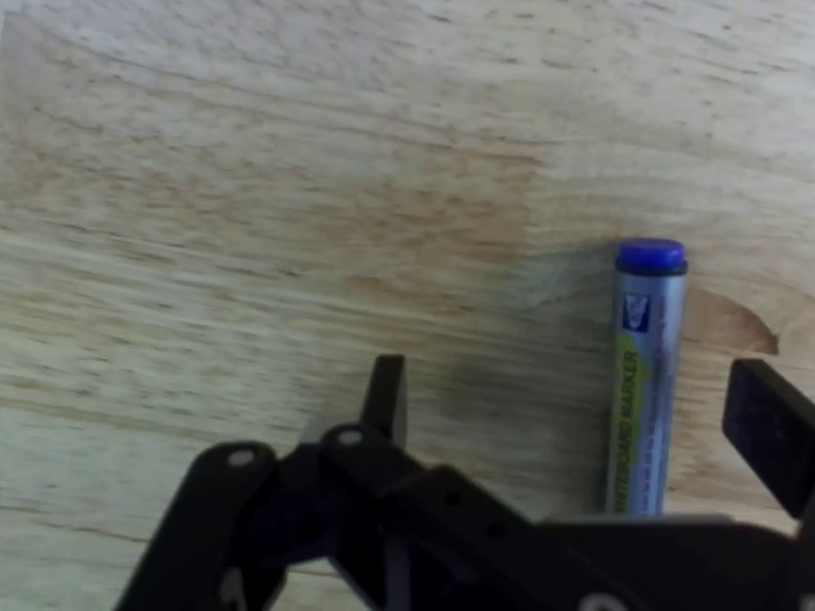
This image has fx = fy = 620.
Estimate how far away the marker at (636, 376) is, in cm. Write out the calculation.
True size: about 1.6 cm
Endpoints: (614, 375), (675, 379)
Apparent size = sqrt((675 - 614)^2 + (379 - 375)^2) = 61 px
Depth = focal length * true size / apparent size = 620 * 1.6 / 61 = 16.3 cm
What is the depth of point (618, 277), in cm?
16.6
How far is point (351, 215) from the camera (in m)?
0.171
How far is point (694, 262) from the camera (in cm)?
17.8
